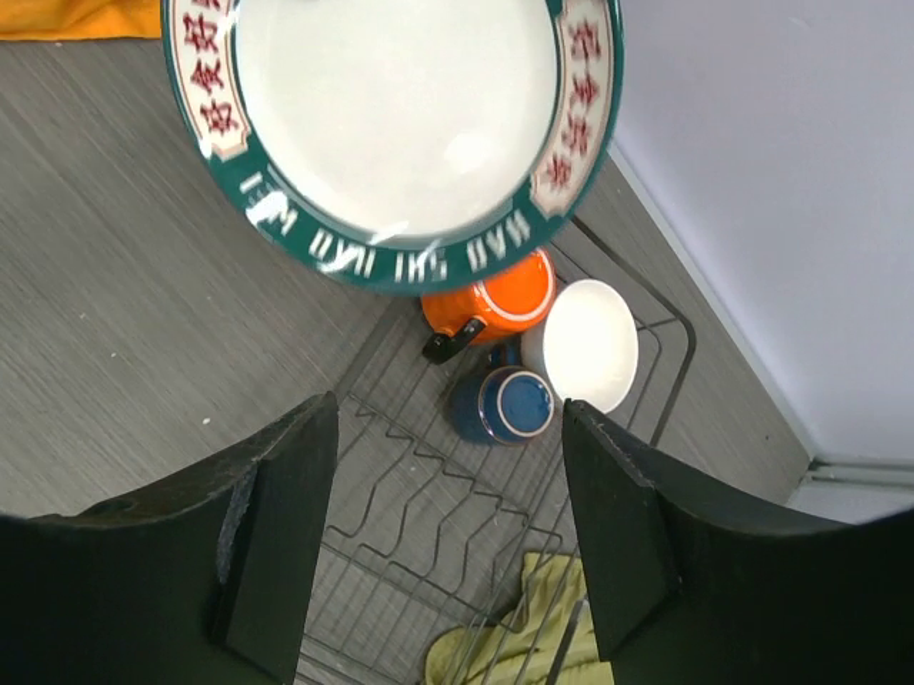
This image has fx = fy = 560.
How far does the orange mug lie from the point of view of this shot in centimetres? 42.4 cm
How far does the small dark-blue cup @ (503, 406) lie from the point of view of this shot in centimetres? 41.9 cm
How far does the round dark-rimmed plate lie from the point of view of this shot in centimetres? 26.5 cm
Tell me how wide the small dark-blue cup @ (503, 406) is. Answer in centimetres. 5.8 cm
